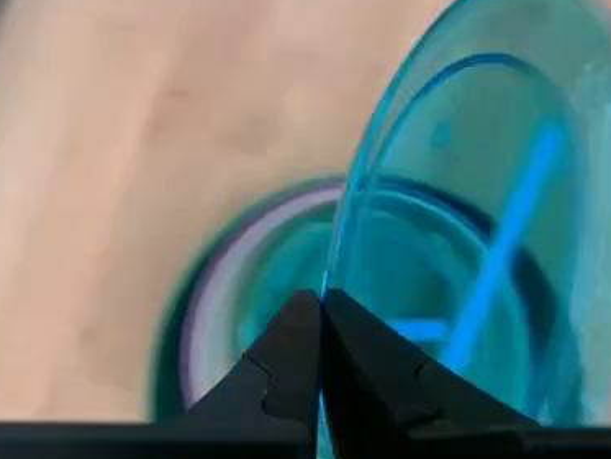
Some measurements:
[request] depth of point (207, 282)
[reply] Approximately 29.7 centimetres
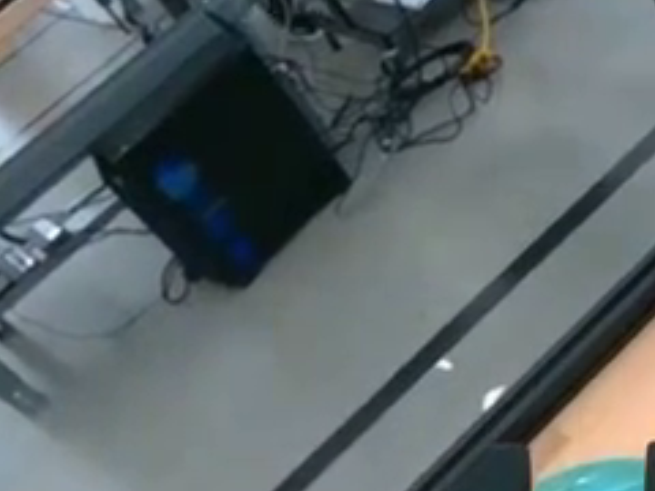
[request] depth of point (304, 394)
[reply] Approximately 213.2 centimetres
